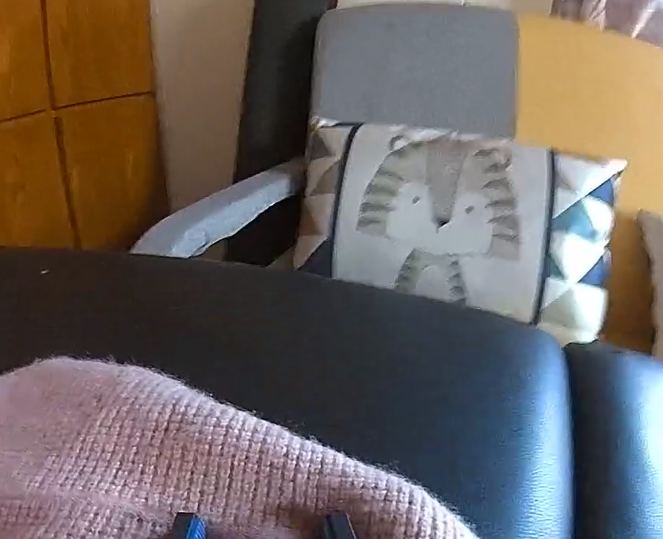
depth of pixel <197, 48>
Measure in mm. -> 1171 mm
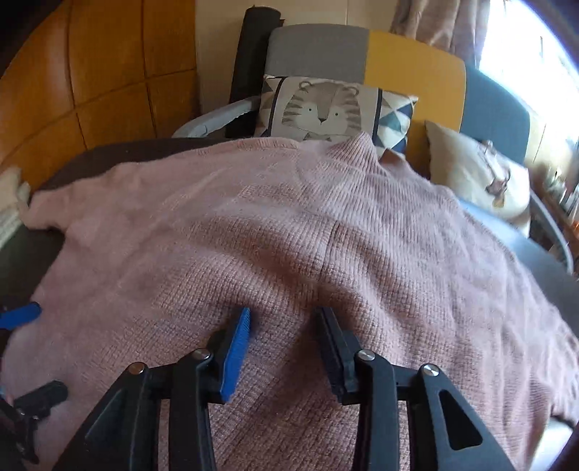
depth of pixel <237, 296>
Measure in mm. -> 122 mm
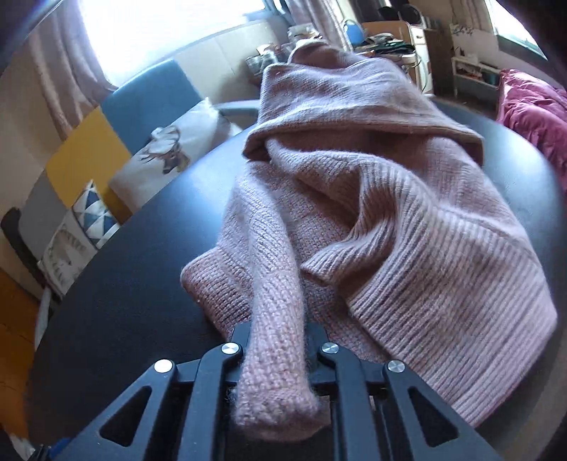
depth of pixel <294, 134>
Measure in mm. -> 181 mm
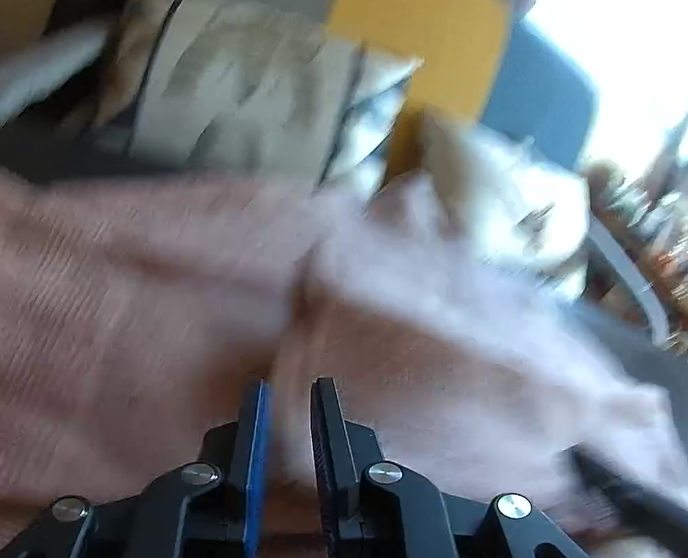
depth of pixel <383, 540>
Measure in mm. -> 67 mm
